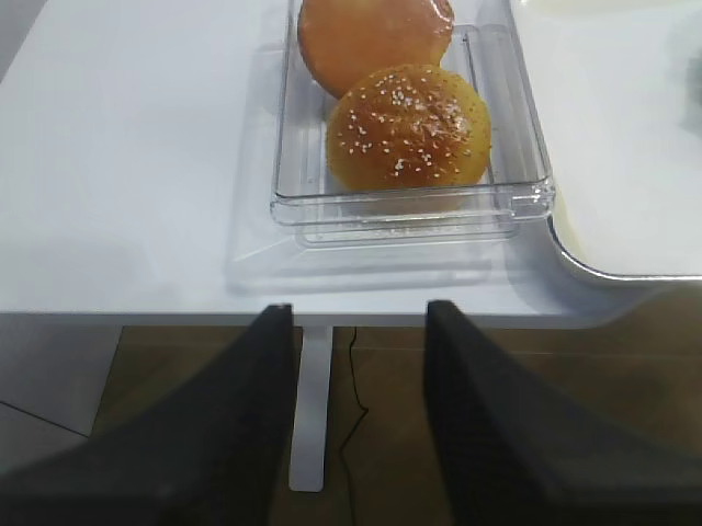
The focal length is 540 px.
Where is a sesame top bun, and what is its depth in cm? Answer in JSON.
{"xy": [410, 128], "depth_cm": 28.7}
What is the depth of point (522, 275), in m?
0.283
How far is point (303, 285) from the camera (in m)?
0.293
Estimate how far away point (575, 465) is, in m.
0.058
